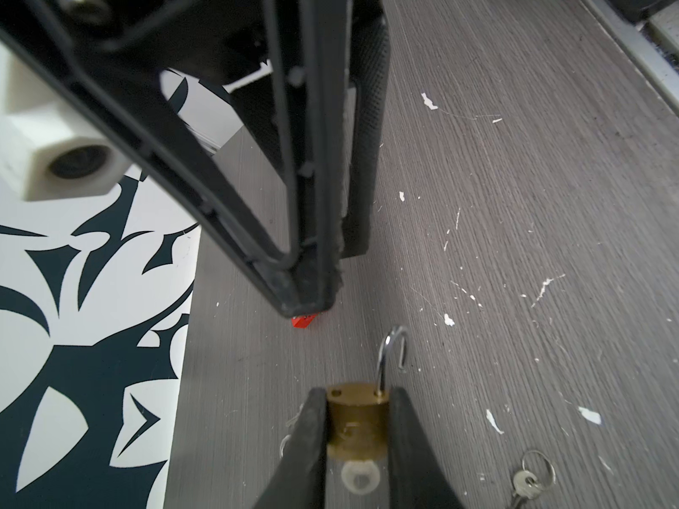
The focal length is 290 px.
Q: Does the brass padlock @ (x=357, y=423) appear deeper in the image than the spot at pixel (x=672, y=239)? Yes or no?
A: No.
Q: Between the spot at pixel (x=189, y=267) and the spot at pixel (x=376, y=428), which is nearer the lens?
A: The spot at pixel (x=376, y=428).
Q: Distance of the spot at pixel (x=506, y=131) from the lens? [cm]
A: 25.6 centimetres.
